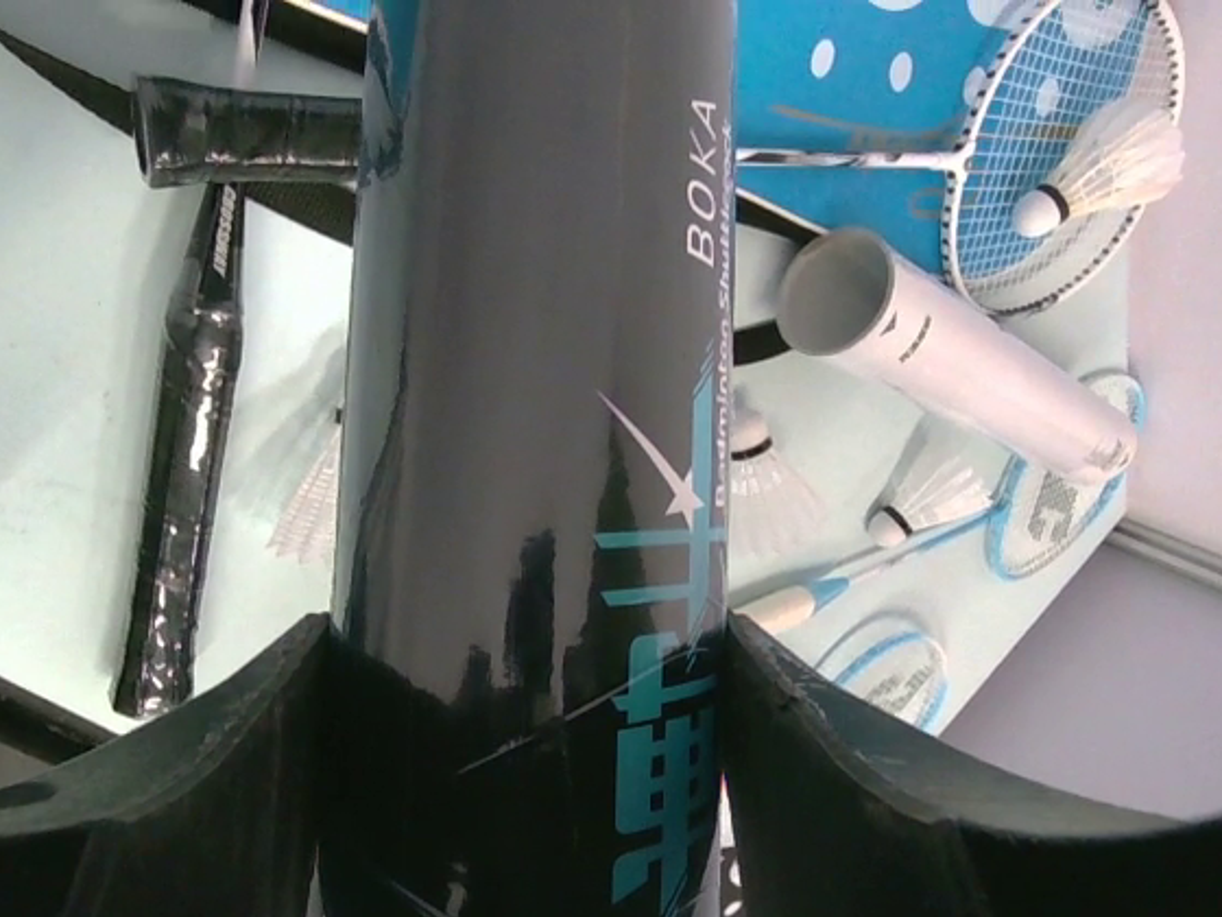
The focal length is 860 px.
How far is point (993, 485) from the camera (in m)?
0.698
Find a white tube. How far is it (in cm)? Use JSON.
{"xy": [858, 306], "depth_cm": 41.9}
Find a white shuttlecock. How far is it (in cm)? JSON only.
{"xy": [1127, 153], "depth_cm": 48.4}
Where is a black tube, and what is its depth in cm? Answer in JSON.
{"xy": [520, 872], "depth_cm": 11.1}
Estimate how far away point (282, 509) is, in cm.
35.2
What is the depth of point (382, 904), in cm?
11.5
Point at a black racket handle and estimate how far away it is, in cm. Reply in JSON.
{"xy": [199, 132], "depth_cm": 24.2}
